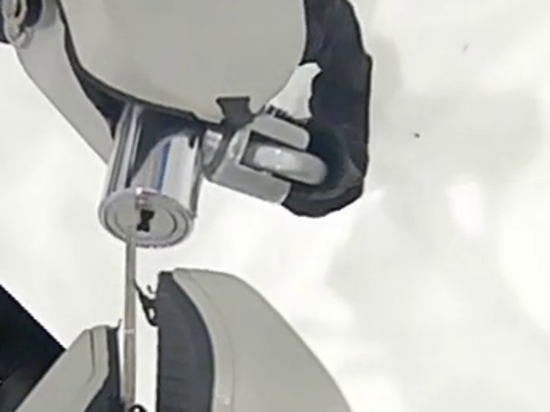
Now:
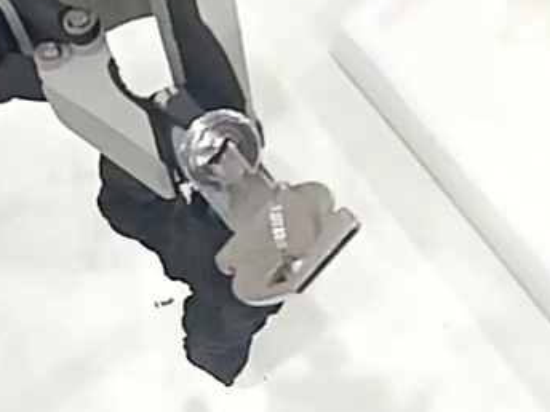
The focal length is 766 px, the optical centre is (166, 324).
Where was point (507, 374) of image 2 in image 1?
out of view
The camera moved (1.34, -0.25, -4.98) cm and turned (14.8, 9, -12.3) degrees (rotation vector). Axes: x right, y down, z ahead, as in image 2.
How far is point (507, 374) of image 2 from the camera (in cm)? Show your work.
Match in image 1: out of view, so can't triangulate
Depth by eye ≈ 44.4 cm
